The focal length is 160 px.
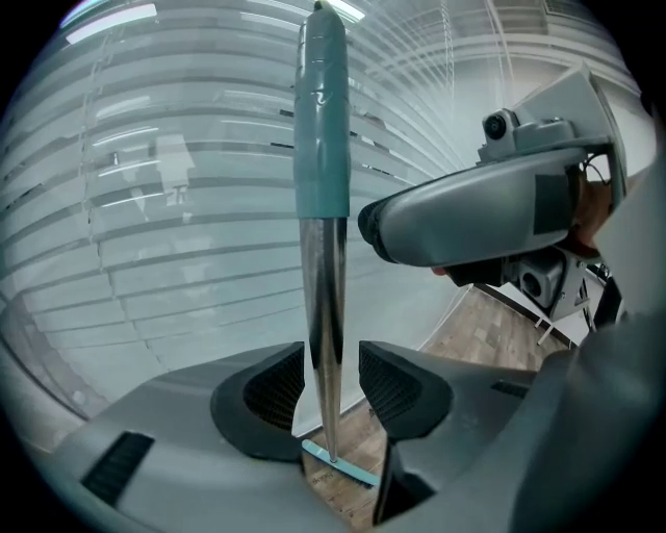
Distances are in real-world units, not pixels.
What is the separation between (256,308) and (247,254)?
0.053 metres

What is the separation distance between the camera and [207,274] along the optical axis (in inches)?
3.86

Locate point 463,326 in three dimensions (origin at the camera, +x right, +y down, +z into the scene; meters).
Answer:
(0.956, 0.446, 0.930)

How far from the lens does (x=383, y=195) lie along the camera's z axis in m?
0.157

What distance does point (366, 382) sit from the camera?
0.099 meters

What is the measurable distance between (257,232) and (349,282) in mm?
113

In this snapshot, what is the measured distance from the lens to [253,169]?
0.287 ft

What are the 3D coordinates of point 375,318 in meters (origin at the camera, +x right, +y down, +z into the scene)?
(0.071, 0.090, 0.261)

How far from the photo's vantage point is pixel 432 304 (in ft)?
1.558

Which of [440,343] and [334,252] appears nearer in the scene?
[334,252]

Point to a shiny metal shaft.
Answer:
(325, 333)

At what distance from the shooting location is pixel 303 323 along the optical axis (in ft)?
0.566

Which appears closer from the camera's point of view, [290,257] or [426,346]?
[290,257]

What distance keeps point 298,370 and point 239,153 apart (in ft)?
0.492

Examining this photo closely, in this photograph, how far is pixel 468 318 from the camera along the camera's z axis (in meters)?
1.017

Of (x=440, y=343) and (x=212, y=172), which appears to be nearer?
(x=212, y=172)

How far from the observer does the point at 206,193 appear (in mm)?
78

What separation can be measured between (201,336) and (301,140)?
0.557 feet
